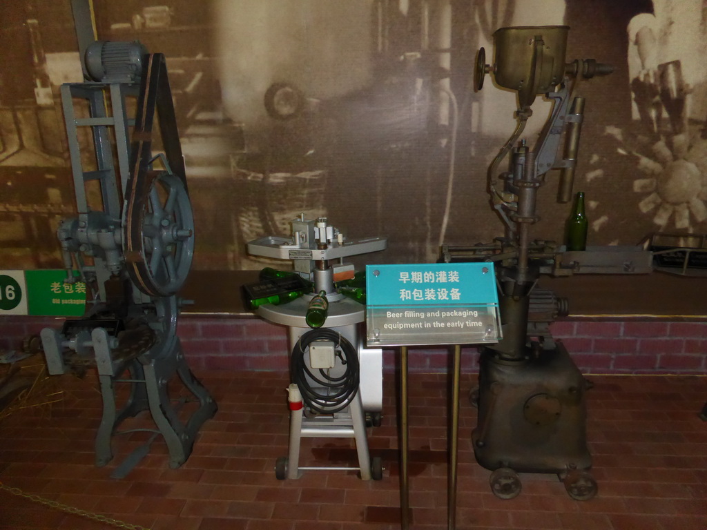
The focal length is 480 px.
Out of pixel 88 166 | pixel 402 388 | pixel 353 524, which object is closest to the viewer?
pixel 402 388

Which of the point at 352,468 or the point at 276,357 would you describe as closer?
the point at 352,468

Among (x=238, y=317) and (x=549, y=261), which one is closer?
(x=549, y=261)

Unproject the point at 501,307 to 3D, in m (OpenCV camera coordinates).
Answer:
(0.74, 0.21, 2.40)

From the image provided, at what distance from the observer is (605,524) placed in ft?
7.07

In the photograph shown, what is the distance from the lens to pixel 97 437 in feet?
8.63

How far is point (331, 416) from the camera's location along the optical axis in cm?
262

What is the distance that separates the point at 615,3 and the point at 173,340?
3160mm

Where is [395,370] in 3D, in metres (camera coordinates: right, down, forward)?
(0.30, 0.75, 3.44)

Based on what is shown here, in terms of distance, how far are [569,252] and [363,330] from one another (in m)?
1.45

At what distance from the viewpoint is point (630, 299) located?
3268 mm

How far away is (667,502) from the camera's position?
227 cm

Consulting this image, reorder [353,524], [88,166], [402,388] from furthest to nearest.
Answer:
[88,166] → [353,524] → [402,388]

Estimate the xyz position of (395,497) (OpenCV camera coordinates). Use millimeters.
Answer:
(205, 1123, 2334)

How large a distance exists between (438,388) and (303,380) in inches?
50.7

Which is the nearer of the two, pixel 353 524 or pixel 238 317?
pixel 353 524

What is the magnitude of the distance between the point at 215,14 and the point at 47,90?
1240 millimetres

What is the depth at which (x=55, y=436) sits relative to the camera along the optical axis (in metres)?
2.88

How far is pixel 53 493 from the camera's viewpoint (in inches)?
95.5

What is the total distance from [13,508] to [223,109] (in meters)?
2.44

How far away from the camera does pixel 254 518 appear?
7.38 feet

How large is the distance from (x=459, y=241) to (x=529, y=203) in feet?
3.48

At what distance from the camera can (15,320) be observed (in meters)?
3.64
